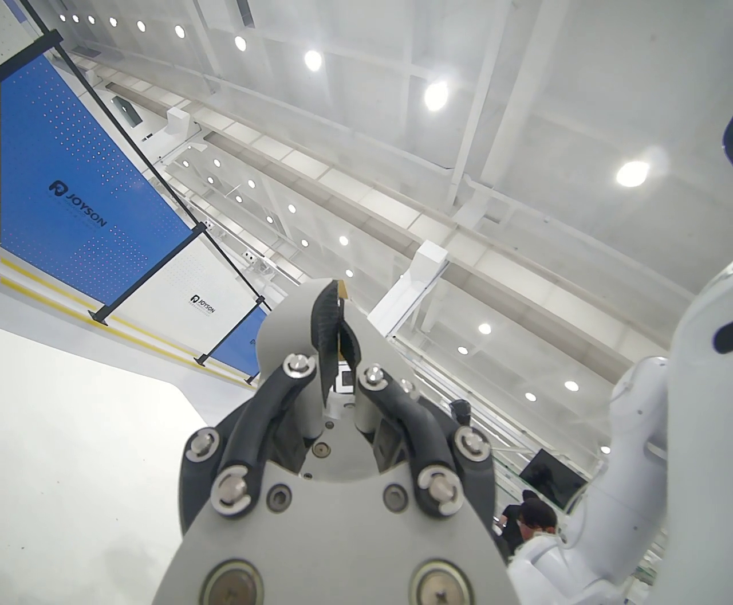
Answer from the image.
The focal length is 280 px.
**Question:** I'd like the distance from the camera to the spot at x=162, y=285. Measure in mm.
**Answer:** It's 2448 mm away.

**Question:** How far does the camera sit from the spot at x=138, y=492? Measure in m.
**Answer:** Approximately 0.328 m.

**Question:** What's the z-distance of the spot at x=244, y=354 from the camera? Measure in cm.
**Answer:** The spot at x=244, y=354 sits about 412.7 cm away.

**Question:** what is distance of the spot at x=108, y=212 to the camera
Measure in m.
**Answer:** Somewhere near 1.784 m.

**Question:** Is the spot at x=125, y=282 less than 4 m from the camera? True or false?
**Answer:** true

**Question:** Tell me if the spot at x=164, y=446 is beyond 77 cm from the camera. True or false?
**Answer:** false

